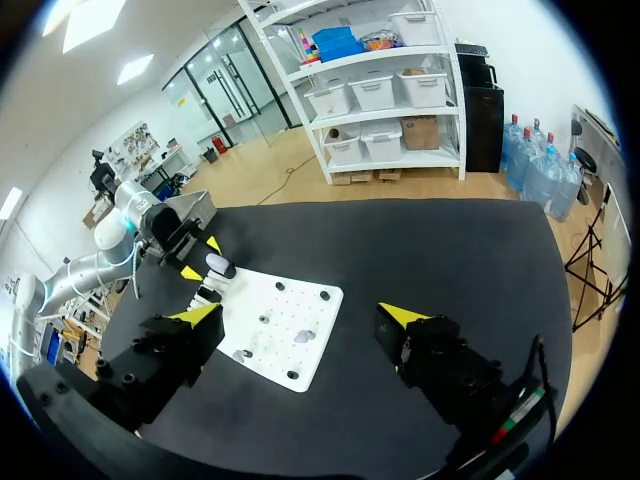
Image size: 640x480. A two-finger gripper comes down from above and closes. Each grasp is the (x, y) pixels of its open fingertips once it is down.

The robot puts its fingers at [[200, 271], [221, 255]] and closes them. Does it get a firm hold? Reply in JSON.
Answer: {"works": false, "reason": "slips"}

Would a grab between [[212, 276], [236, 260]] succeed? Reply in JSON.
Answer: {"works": true}

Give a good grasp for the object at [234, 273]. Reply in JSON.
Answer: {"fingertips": [[217, 279], [228, 258]]}

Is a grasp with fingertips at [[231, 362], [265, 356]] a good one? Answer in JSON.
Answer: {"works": true}

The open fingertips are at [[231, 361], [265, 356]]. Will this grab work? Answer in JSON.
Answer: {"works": true}

